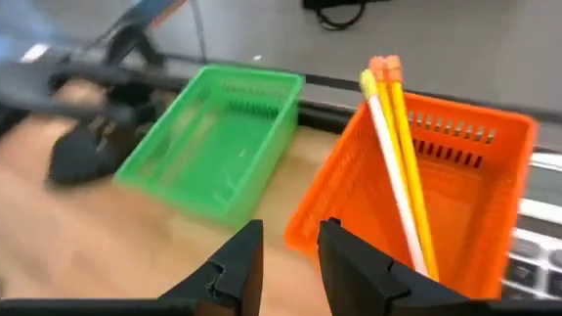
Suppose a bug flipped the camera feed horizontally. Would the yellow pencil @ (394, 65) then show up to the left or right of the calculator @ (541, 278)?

right

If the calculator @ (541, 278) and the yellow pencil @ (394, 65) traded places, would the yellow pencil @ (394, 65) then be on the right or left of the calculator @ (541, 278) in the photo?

right

